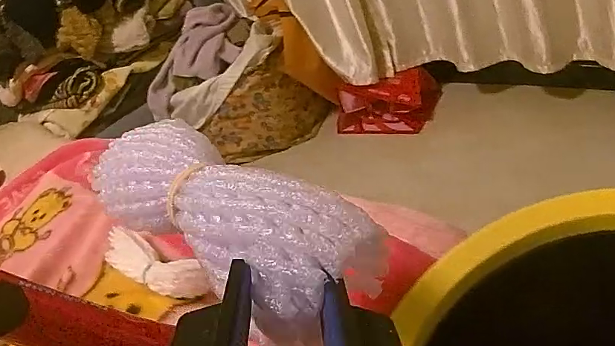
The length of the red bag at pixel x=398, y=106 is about 0.34m.
